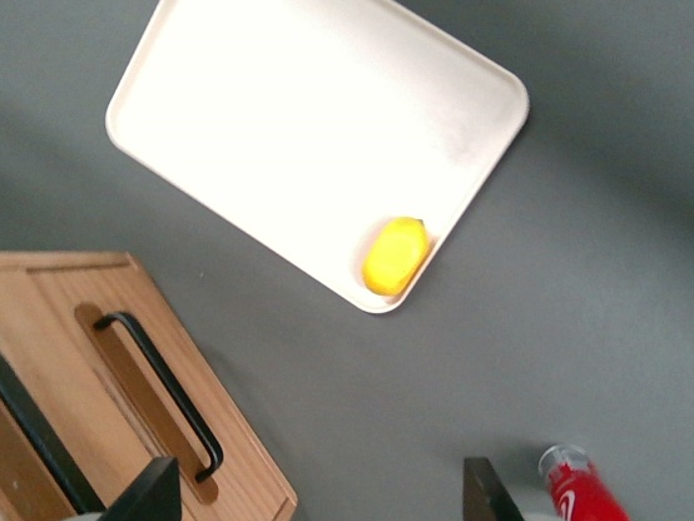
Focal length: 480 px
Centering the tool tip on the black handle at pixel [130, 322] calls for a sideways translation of 18.0 centimeters to the left.
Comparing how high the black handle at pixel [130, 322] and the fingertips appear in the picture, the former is higher.
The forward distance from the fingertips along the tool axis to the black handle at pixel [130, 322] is 26.6 centimeters.
